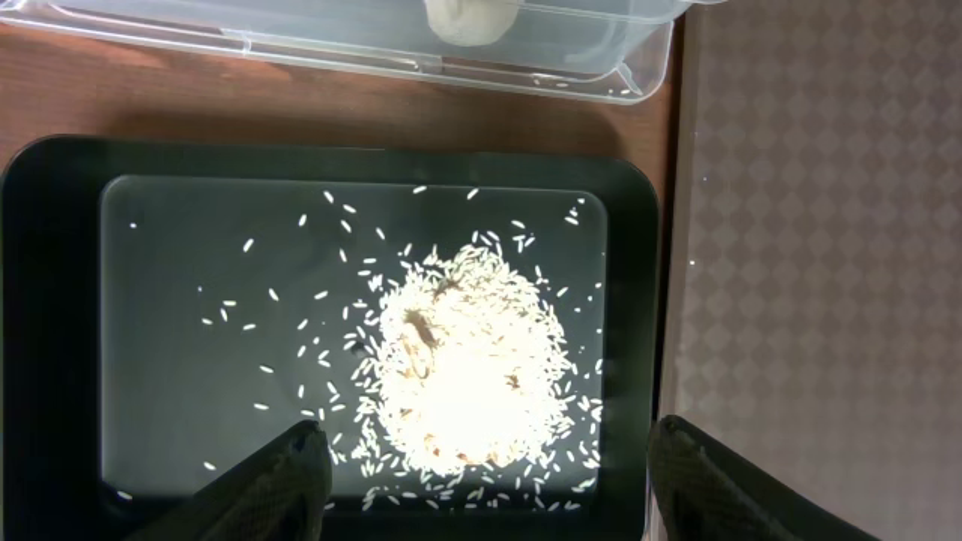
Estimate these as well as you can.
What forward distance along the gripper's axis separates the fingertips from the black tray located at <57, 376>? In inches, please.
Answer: 4 in
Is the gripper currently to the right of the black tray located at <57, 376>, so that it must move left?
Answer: yes
